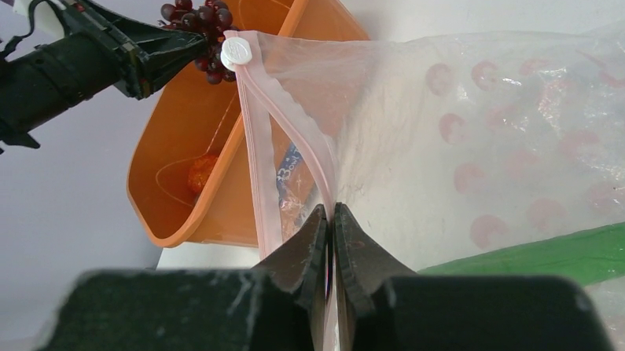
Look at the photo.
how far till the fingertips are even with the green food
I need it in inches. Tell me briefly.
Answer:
The axial distance from the jaws to the green food is 1.0 inches.
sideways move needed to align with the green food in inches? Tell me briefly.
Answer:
The left/right gap between the gripper fingers and the green food measures 7.8 inches right.
